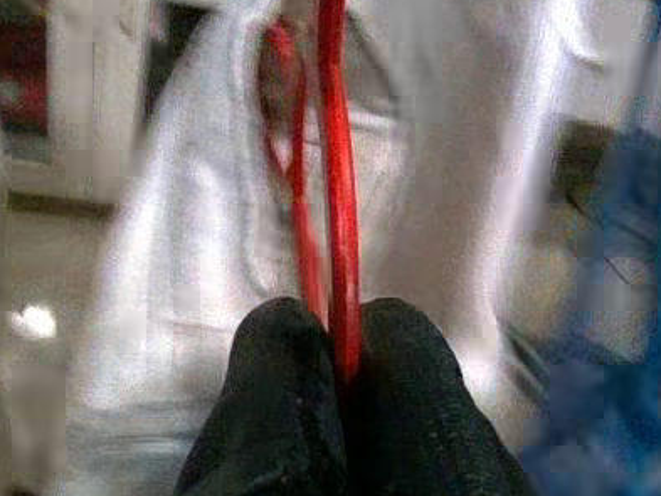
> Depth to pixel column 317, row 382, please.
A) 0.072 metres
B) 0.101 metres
A)
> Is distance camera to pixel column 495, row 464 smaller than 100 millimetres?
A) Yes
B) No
A)
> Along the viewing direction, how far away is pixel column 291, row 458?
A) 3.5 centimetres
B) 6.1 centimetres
B)
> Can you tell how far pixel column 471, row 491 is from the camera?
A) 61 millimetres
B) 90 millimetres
A)
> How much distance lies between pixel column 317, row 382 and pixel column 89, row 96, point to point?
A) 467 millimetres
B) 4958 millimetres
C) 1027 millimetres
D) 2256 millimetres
C)
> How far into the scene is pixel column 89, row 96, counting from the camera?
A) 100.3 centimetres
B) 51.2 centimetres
A)
